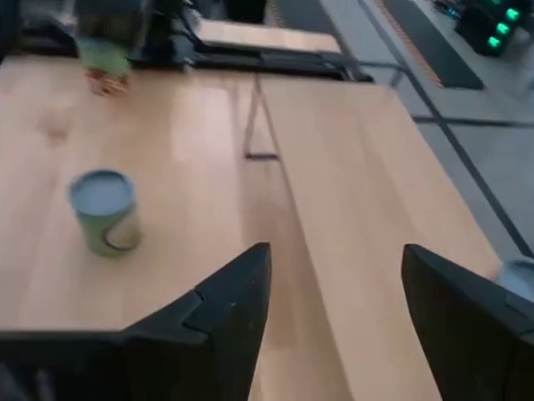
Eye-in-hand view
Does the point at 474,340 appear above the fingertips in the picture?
No.
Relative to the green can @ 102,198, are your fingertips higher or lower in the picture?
Lower.
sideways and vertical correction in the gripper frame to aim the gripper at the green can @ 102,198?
Left: 22.3 cm, then down: 7.8 cm.
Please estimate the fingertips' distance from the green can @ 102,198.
34.9 cm.
